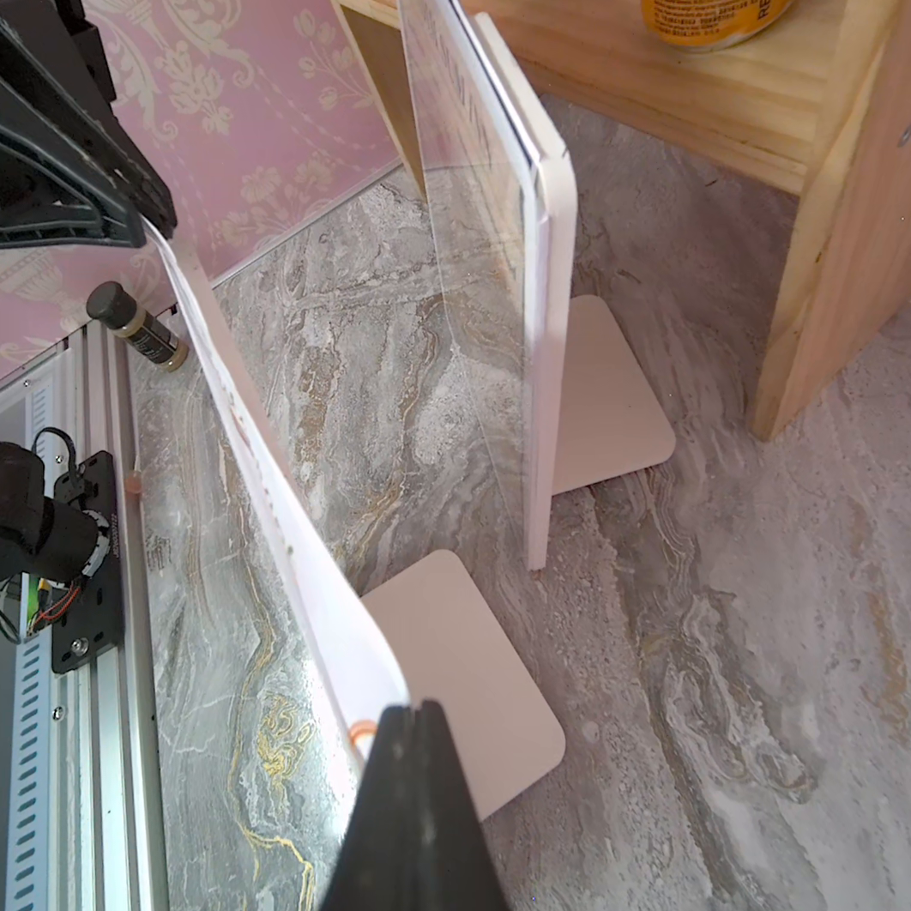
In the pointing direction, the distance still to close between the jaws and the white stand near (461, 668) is 21 cm.
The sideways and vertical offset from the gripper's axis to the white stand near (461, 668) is 4 cm to the right and 23 cm down.
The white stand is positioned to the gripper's right.
